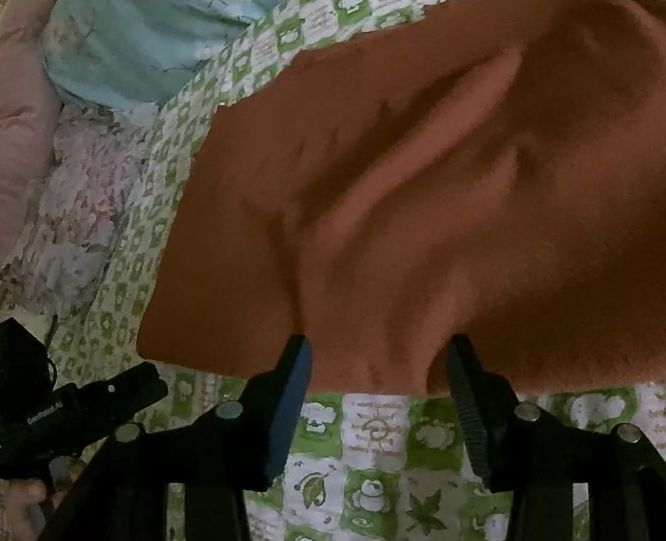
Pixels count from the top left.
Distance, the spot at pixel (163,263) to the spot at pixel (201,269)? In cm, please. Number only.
8.1
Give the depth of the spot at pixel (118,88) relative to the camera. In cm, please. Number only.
51.0
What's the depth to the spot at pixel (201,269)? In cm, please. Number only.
27.3
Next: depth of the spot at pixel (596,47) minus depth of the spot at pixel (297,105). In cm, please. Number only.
-16.3
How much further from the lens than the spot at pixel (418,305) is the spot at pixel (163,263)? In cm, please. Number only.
14.7
